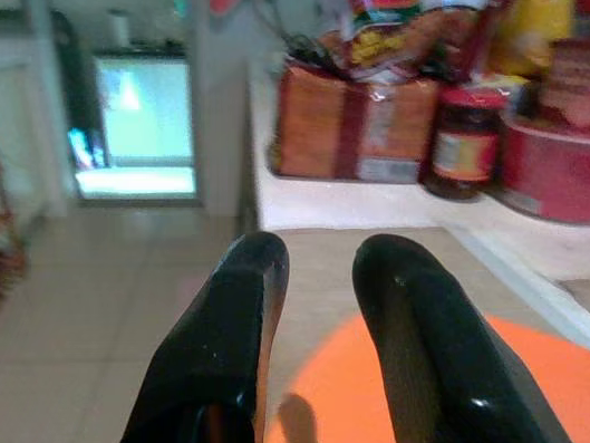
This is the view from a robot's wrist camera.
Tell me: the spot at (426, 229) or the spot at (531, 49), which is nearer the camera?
The spot at (426, 229)
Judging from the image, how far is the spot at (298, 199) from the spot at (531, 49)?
30.0cm
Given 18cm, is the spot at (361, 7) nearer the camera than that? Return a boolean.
False
